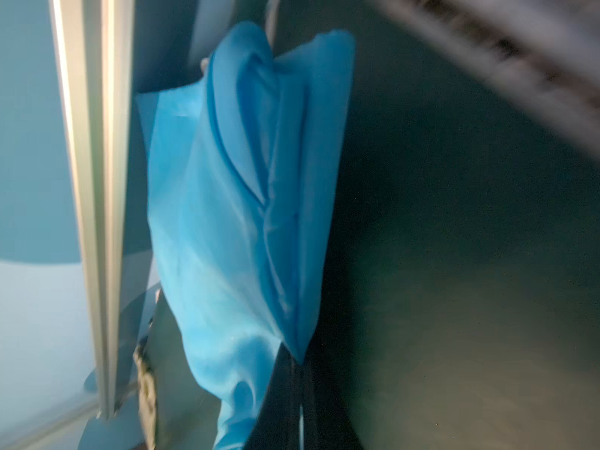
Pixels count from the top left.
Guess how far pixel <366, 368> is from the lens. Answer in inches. 5.1
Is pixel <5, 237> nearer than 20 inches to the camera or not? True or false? True
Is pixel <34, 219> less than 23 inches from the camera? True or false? True
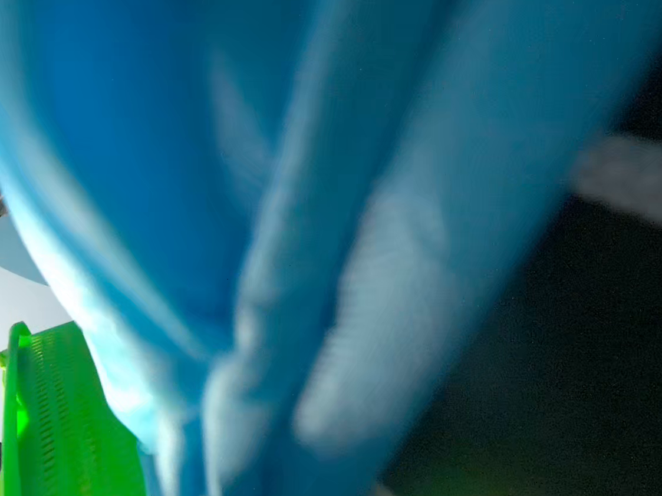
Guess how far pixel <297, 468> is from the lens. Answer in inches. 2.9
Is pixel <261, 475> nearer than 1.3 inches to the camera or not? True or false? False
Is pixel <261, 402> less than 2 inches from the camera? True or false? False
